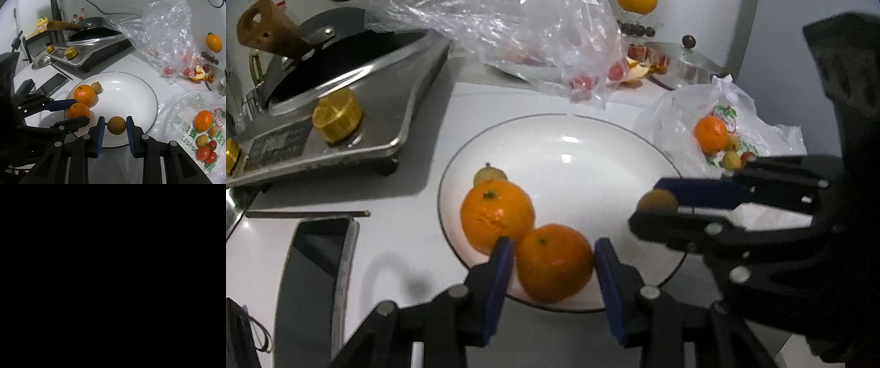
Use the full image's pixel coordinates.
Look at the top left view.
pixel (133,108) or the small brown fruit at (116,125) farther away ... pixel (133,108)
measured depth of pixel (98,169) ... 0.109 metres
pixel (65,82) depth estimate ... 0.264 metres
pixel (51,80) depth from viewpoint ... 0.270 metres
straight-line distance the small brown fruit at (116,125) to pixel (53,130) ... 0.077 metres
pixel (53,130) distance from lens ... 0.089 metres
